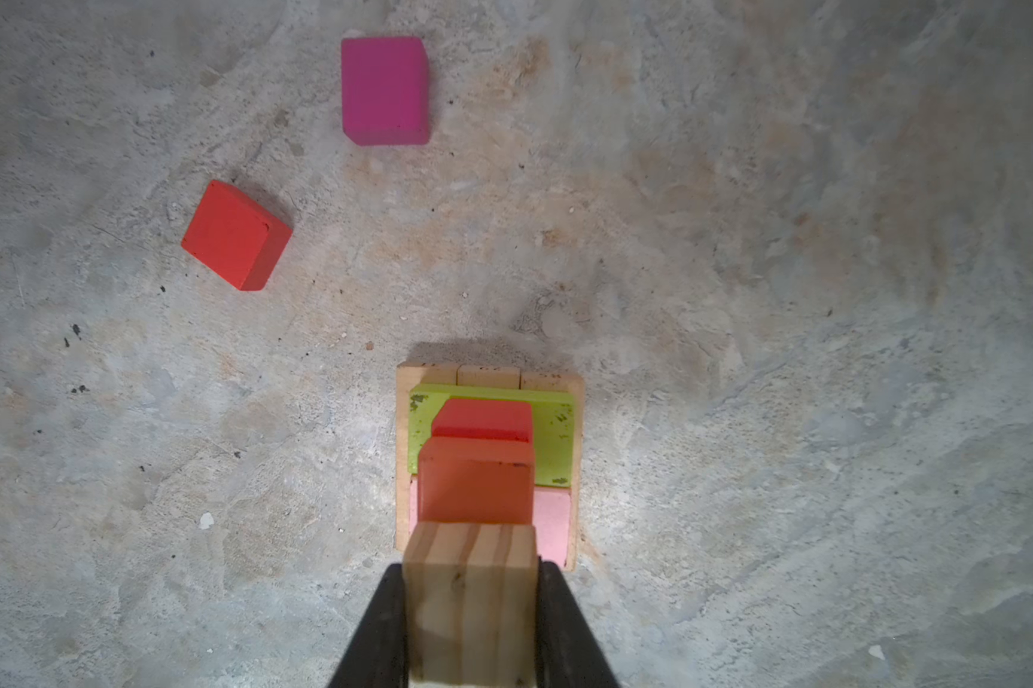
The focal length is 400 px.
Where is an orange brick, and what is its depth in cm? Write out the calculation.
Pixel: (477, 474)
Endpoints: (419, 478), (534, 482)
Span in pixels = √((534 - 419)² + (482 - 478)²) = 115 px
True span ≈ 2.9 cm
Distance = focal length × true span / span in pixels = 400 × 2.9 / 115 = 10.1 cm
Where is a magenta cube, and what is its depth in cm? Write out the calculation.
Pixel: (381, 64)
Endpoints: (342, 92), (428, 90)
Span in pixels = √((428 - 342)² + (92 - 90)²) = 86 px
True span ≈ 3.2 cm
Distance = focal length × true span / span in pixels = 400 × 3.2 / 86 = 14.9 cm
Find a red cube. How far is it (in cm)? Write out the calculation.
Pixel: (238, 238)
Endpoints: (211, 269), (258, 204)
Span in pixels = √((258 - 211)² + (269 - 204)²) = 80 px
True span ≈ 3.2 cm
Distance = focal length × true span / span in pixels = 400 × 3.2 / 80 = 16.0 cm
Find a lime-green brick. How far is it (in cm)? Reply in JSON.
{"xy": [552, 405], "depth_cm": 14.2}
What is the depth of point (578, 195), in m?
0.16
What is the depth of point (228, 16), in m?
0.16
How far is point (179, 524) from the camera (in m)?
0.20
